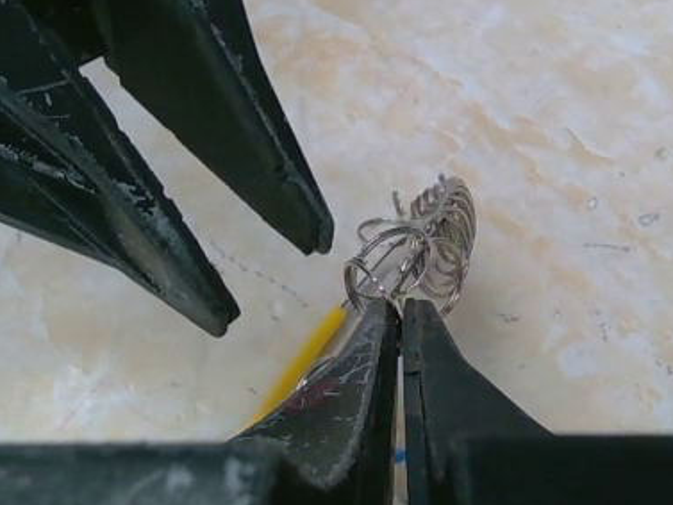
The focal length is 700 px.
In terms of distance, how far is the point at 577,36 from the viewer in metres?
0.341

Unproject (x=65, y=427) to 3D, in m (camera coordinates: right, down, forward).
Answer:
(-0.092, 0.059, 0.254)

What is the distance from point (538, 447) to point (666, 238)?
0.281 meters

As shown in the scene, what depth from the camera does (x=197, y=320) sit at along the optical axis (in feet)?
0.472

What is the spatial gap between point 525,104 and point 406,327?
223 mm

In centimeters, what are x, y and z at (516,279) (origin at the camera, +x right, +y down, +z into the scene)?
(7.2, 1.1, 27.5)

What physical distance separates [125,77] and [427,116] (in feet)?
0.563

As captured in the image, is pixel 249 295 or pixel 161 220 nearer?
pixel 161 220

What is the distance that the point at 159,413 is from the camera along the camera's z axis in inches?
10.02

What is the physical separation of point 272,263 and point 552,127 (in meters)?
0.142

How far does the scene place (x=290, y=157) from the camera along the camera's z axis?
0.475 feet

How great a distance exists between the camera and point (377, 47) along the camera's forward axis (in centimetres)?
33.9

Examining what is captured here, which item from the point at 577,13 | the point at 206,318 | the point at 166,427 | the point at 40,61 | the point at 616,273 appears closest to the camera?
the point at 40,61

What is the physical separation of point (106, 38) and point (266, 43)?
179mm

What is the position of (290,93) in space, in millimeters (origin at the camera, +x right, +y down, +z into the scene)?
(-21, -73, 325)

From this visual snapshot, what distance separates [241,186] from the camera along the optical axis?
16.0cm

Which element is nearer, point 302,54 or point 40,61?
point 40,61

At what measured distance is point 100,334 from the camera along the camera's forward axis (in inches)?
10.63

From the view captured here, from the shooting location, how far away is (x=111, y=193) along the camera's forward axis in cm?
12.7

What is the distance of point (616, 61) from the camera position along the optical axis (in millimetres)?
332

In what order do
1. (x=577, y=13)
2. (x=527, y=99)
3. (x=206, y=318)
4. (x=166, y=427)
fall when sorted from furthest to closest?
(x=577, y=13) → (x=527, y=99) → (x=166, y=427) → (x=206, y=318)

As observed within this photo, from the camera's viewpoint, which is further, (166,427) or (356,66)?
(356,66)

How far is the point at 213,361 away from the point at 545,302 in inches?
5.04
